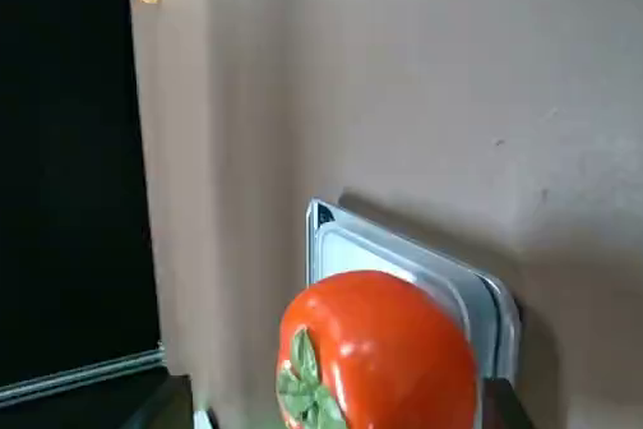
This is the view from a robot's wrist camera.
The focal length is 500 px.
After a 2 centimetres push forward along its pointing axis, is the end effector still shy of the tomato? (yes/no)
No.

The tomato: left or right of the hand?
Right.

